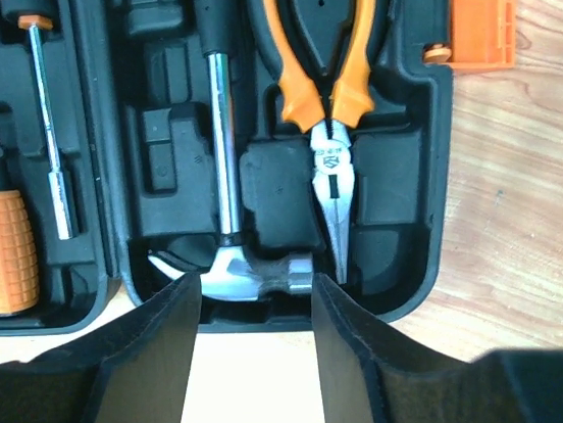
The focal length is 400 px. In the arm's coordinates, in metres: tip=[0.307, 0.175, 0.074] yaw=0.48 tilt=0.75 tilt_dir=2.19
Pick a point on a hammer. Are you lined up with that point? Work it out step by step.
Hammer: at (238, 277)
Going straight down, the gripper lands at: (265, 268)
Offset right in the picture: about -0.011 m
Offset up in the picture: about -0.004 m
Picture right, in the arm's axes = (cos(yaw), sin(yaw)) = (cos(0.48), sin(0.48)) = (0.887, 0.462)
Picture up, in the arm's axes = (-sin(yaw), cos(yaw)) = (-0.462, 0.887)
Move = offset right * picture right + offset up * picture up = -0.011 * (0.887, 0.462) + (-0.004) * (-0.462, 0.887) = (-0.008, -0.009) m
Goal = tip + move = (0.307, 0.175) + (-0.008, -0.009) = (0.299, 0.166) m
Distance to move = sqrt((-0.008)^2 + (-0.009)^2) = 0.012 m
Lined up (within 0.02 m)? 0.012 < 0.02, so yes
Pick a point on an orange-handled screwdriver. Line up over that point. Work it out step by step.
Orange-handled screwdriver: at (2, 234)
Going straight down, the gripper lands at: (265, 268)
Offset right in the picture: about -0.131 m
Offset up in the picture: about 0.012 m
Picture right, in the arm's axes = (cos(yaw), sin(yaw)) = (cos(0.48), sin(0.48)) = (0.887, 0.462)
Picture up, in the arm's axes = (-sin(yaw), cos(yaw)) = (-0.462, 0.887)
Move = offset right * picture right + offset up * picture up = -0.131 * (0.887, 0.462) + 0.012 * (-0.462, 0.887) = (-0.122, -0.050) m
Goal = tip + move = (0.307, 0.175) + (-0.122, -0.050) = (0.185, 0.125) m
Distance to move = sqrt((-0.122)^2 + (-0.050)^2) = 0.132 m
Lined up already (within 0.02 m)? 0.132 >= 0.02, so no
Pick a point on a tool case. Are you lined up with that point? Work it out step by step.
Tool case: at (126, 71)
Going straight down, the gripper lands at: (265, 268)
Offset right in the picture: about -0.065 m
Offset up in the picture: about 0.087 m
Picture right, in the arm's axes = (cos(yaw), sin(yaw)) = (cos(0.48), sin(0.48)) = (0.887, 0.462)
Picture up, in the arm's axes = (-sin(yaw), cos(yaw)) = (-0.462, 0.887)
Move = offset right * picture right + offset up * picture up = -0.065 * (0.887, 0.462) + 0.087 * (-0.462, 0.887) = (-0.098, 0.047) m
Goal = tip + move = (0.307, 0.175) + (-0.098, 0.047) = (0.209, 0.222) m
Distance to move = sqrt((-0.098)^2 + 0.047^2) = 0.109 m
Lined up (within 0.02 m)? 0.109 >= 0.02, so no
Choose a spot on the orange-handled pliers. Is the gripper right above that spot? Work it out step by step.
Orange-handled pliers: at (351, 100)
Going straight down, the gripper lands at: (265, 268)
Offset right in the picture: about 0.036 m
Offset up in the picture: about 0.071 m
Picture right, in the arm's axes = (cos(yaw), sin(yaw)) = (cos(0.48), sin(0.48)) = (0.887, 0.462)
Picture up, in the arm's axes = (-sin(yaw), cos(yaw)) = (-0.462, 0.887)
Move = offset right * picture right + offset up * picture up = 0.036 * (0.887, 0.462) + 0.071 * (-0.462, 0.887) = (-0.001, 0.080) m
Goal = tip + move = (0.307, 0.175) + (-0.001, 0.080) = (0.306, 0.255) m
Distance to move = sqrt((-0.001)^2 + 0.080^2) = 0.080 m
Lined up (within 0.02 m)? 0.080 >= 0.02, so no
